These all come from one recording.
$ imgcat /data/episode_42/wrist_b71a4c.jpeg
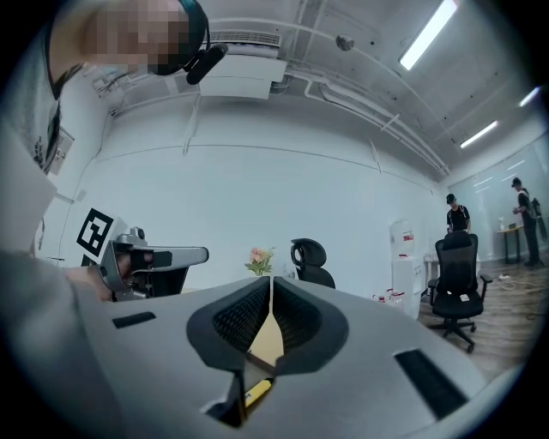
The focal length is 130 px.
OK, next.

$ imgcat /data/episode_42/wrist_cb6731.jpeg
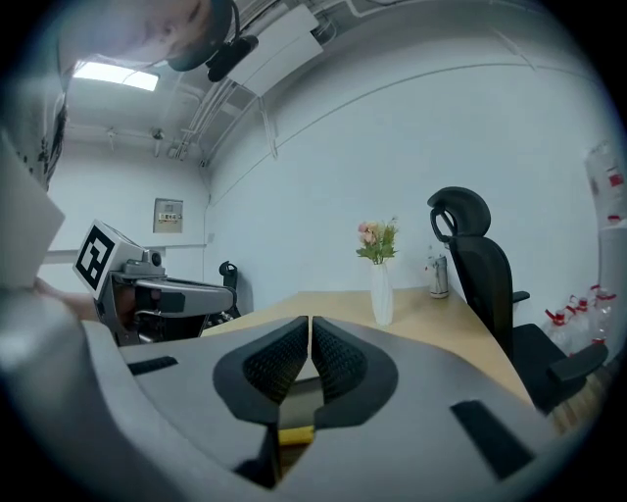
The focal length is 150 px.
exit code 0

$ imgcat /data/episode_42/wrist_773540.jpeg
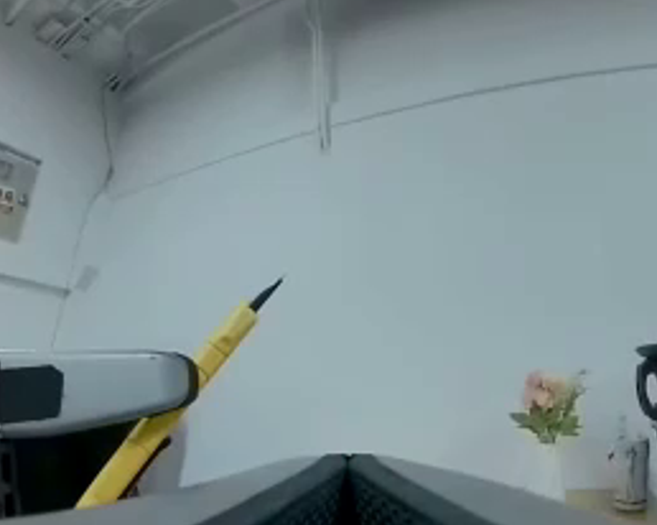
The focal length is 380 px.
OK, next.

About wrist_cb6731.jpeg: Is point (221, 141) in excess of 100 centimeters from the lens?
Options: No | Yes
Yes

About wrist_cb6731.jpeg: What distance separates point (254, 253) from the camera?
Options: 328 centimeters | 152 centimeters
152 centimeters

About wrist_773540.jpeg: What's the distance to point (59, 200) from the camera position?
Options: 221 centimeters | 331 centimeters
221 centimeters

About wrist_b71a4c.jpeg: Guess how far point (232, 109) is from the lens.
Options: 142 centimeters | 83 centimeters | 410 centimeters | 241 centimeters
142 centimeters

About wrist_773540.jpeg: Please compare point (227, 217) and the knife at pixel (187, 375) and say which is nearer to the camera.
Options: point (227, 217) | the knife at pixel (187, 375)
the knife at pixel (187, 375)

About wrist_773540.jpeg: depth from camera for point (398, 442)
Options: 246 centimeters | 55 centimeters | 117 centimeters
117 centimeters

